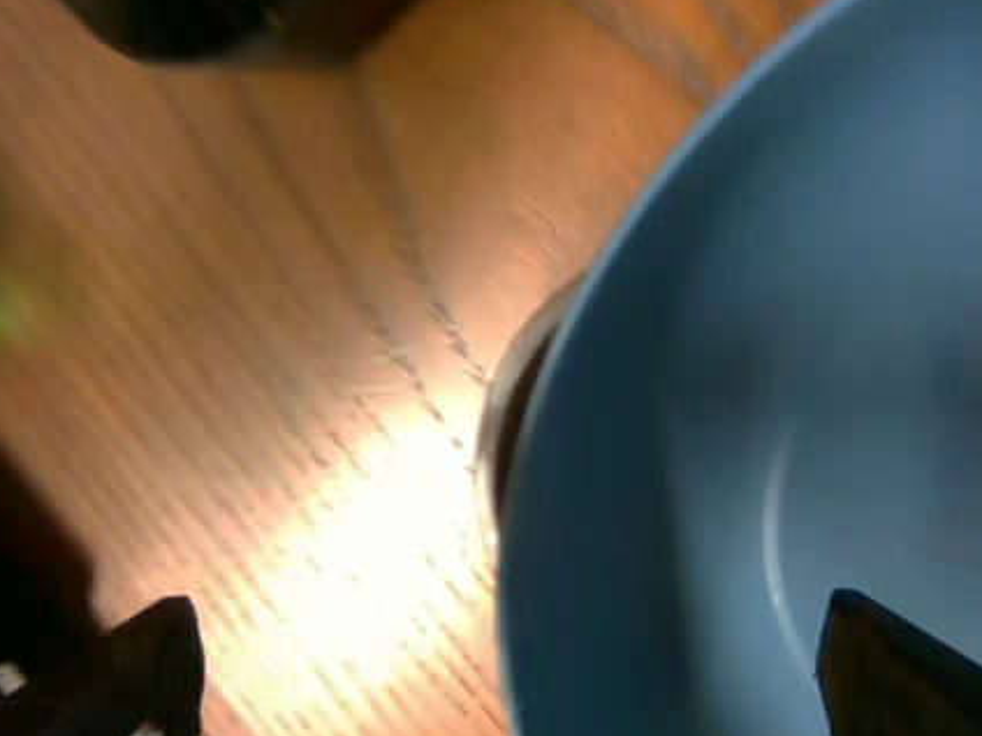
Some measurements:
lateral correction for the plate @ (x=934, y=318) - Right.
Own-frame vertical TCP shift toward the plate @ (x=934, y=318) - Up.
